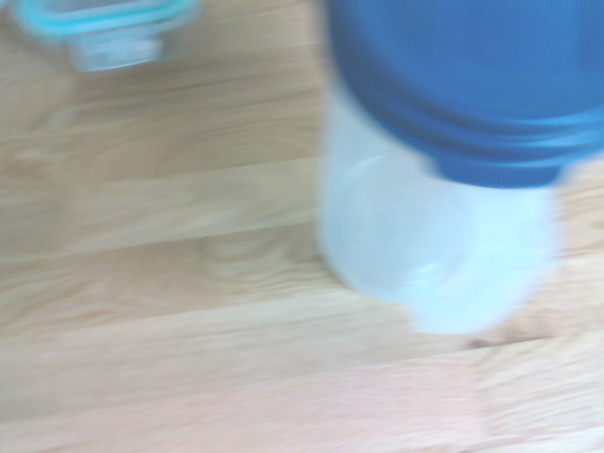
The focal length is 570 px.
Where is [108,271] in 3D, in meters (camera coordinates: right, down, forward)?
(-0.128, 0.029, 0.380)

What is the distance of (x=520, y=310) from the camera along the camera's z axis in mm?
379

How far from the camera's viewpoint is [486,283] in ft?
1.257

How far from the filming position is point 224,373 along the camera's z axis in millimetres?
356

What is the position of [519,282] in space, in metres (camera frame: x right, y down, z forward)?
(0.146, 0.037, 0.386)

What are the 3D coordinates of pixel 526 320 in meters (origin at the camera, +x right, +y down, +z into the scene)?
(0.147, 0.060, 0.376)

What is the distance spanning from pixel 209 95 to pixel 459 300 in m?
0.238

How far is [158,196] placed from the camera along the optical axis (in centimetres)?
40.4

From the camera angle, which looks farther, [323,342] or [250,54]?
[250,54]

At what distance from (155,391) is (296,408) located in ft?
0.285

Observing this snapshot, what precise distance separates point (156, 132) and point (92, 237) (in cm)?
9.1

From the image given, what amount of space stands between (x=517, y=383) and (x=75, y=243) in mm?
300

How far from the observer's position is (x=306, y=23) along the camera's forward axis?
1.531 ft

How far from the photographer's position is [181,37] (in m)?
0.459

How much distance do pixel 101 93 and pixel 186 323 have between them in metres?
0.191

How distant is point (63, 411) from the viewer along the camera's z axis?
1.130 feet

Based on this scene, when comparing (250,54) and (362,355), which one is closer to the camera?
(362,355)

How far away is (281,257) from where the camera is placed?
388mm

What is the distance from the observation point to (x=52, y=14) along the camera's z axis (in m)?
0.402

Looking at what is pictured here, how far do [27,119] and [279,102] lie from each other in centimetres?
18.5
